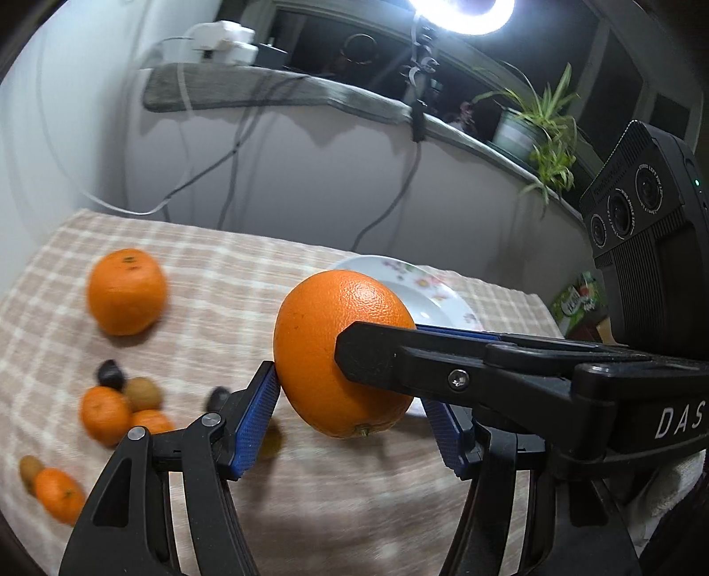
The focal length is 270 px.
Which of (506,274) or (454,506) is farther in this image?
(506,274)

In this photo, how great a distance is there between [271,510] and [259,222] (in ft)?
1.482

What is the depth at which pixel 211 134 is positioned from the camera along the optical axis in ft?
1.115

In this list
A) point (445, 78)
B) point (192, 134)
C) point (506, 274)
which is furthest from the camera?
point (445, 78)

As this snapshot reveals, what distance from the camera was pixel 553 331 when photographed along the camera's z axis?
1.269 feet

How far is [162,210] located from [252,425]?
50.6cm

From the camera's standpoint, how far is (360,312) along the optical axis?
103 mm

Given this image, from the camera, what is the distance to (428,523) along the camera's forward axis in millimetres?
137

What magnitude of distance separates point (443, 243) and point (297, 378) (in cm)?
51.8

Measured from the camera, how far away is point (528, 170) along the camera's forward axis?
1.464ft

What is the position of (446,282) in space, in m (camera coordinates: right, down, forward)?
(0.140, -0.018, 0.375)

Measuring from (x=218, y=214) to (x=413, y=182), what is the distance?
35.8cm

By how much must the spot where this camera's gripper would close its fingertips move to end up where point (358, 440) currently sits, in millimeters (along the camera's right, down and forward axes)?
(7, 72, 48)

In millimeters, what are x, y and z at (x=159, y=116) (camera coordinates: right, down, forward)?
(-311, -291, 292)

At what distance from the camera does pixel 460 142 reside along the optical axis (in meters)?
0.385

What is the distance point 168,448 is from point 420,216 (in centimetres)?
51.5

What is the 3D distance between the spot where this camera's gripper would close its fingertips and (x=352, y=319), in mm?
39

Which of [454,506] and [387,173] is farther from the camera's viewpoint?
[387,173]

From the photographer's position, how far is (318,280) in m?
0.113

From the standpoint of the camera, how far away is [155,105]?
0.871 ft

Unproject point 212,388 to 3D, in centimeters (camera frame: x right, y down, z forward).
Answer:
(-9.8, 6.8, 17.1)

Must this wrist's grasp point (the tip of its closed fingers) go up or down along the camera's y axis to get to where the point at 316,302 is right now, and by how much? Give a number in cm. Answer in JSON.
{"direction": "up", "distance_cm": 3.2}

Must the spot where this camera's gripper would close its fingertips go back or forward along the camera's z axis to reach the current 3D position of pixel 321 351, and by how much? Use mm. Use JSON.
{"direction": "back", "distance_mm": 34}

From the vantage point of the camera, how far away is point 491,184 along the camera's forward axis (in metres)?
0.449

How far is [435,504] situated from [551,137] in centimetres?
64.1

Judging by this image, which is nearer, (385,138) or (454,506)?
(454,506)

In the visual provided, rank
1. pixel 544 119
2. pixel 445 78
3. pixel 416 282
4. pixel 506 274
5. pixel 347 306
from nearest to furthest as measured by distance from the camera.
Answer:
pixel 347 306, pixel 416 282, pixel 544 119, pixel 506 274, pixel 445 78
